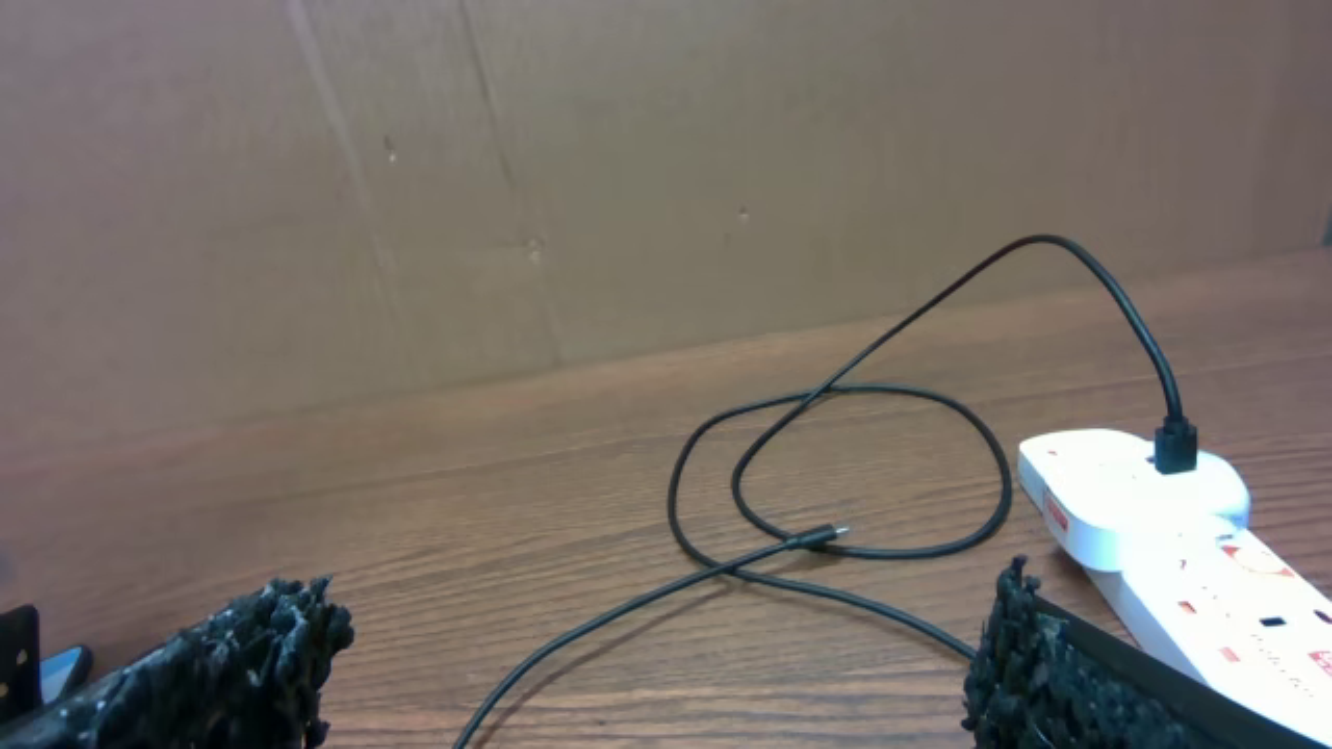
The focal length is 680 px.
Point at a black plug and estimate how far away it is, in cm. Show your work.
Position in the image: (1176, 433)
Edge pixels: (1175, 419), (1175, 473)
Span in pixels = 473 − 419 = 54 px
Real span ≈ 2.3 cm
Distance from the camera = focal length × real span ÷ span in pixels = 680 × 2.3 ÷ 54 = 29.0 cm
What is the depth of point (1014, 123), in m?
0.540
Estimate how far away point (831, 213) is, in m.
0.582
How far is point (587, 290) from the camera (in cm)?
62.9
